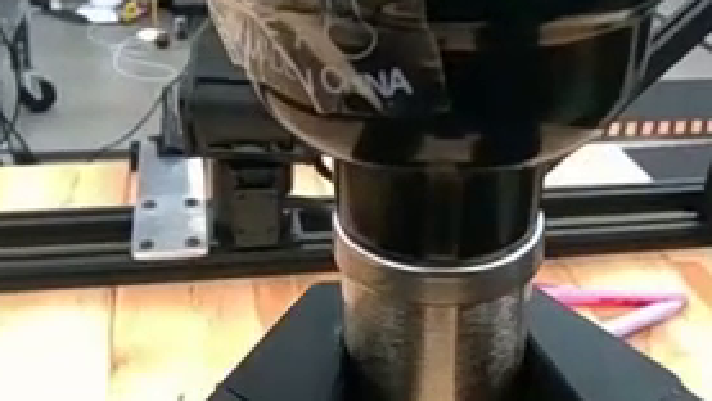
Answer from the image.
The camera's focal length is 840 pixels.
How far does the camera sit from the spot at <253, 173> in cm?
roughly 50.2 centimeters
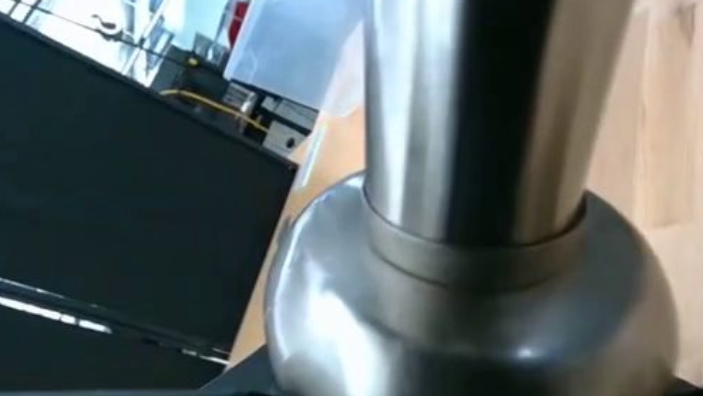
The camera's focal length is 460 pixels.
How far does the camera sit from the spot at <140, 267> in cm?
roughly 107.5 centimeters
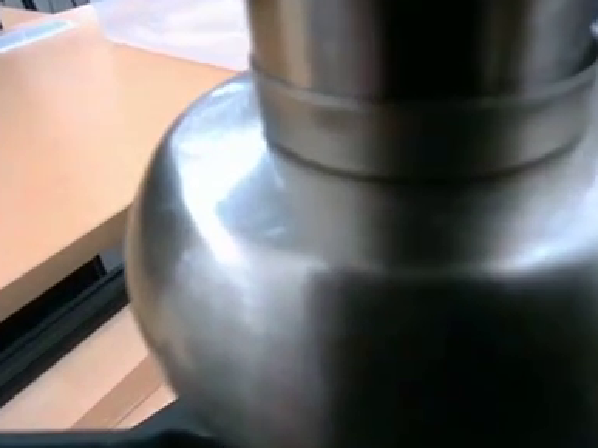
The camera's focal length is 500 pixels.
How far does the camera sit from the spot at <2, 424> in cm?
roughly 33.5 centimeters
